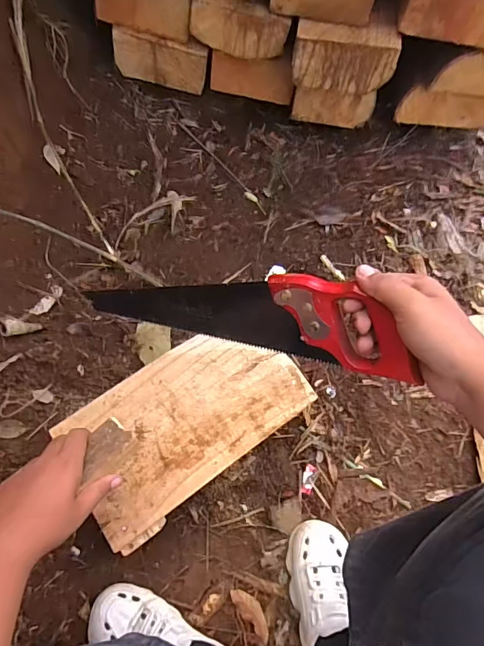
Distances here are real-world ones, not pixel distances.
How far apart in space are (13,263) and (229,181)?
54.9 cm

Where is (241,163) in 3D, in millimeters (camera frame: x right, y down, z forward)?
(-1, -415, 1155)

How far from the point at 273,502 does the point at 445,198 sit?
32.37 inches

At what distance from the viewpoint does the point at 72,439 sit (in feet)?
1.602

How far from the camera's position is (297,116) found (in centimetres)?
113.9

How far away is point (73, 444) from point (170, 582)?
361 mm

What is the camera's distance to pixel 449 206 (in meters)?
1.073

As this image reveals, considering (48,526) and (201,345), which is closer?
(48,526)

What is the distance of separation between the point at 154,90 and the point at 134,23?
0.585 ft

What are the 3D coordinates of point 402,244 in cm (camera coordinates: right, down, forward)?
(36.3, -17.8, 100.1)

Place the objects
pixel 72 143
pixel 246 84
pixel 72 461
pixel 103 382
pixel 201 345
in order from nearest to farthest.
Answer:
pixel 72 461 → pixel 201 345 → pixel 103 382 → pixel 72 143 → pixel 246 84

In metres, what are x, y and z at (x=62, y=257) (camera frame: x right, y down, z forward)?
(-0.374, -0.137, 0.922)

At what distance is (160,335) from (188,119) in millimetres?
668

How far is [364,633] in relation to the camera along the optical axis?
1.686 ft

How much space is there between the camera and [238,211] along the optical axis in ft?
3.572

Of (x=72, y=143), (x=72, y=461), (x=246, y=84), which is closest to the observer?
(x=72, y=461)

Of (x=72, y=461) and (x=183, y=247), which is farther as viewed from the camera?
(x=183, y=247)

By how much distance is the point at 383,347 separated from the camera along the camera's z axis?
39.5 centimetres

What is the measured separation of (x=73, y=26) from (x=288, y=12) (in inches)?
19.89

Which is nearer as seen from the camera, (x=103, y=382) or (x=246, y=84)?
(x=103, y=382)

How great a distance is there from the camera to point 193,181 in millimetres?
1111

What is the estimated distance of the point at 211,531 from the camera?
2.482 feet

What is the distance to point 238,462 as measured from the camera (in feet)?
2.607
